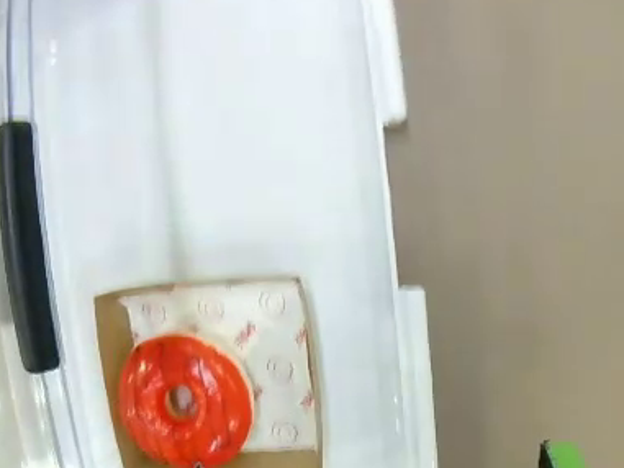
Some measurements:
> Would you say the red donut at (185, 401) lies more than 90 cm from where the camera is? Answer yes or no.
No.
> I'd like the distance from the camera to point (310, 99). Answer in centimeters. Digits only.
37.2
> How far away from the viewer does point (85, 167) sit? Answer in centimeters. Digits only.
40.5
